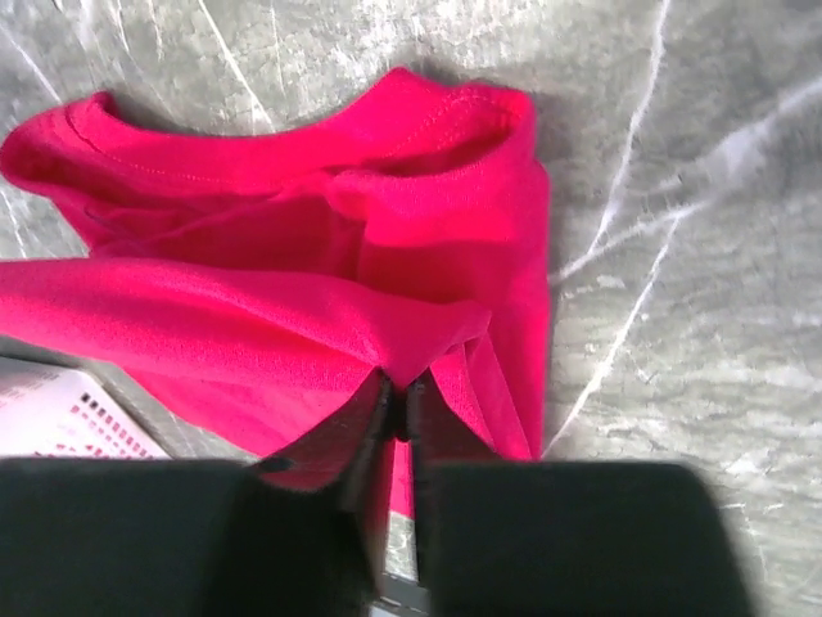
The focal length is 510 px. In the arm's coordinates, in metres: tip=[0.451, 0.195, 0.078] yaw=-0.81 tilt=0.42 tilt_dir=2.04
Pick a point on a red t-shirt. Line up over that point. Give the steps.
Red t-shirt: pixel (409, 262)
Going straight down, the gripper lands at: (438, 309)
Offset right in the picture ~ -0.016 m
Offset up in the picture ~ 0.007 m
Picture right, in the arm's axes = (cos(yaw), sin(yaw)) = (cos(-0.81), sin(-0.81)) = (0.689, -0.724)
Picture up, in the arm's axes = (-sin(yaw), cos(yaw)) = (0.724, 0.689)
Move = offset right * picture right + offset up * picture up = -0.016 * (0.689, -0.724) + 0.007 * (0.724, 0.689) = (-0.006, 0.016) m
Target = tip + move = (0.451, 0.195) + (-0.006, 0.016) = (0.445, 0.211) m
Distance to move = sqrt((-0.006)**2 + 0.016**2) = 0.017 m
Lined up before the move (within 0.02 m)? 0.017 < 0.02, so yes
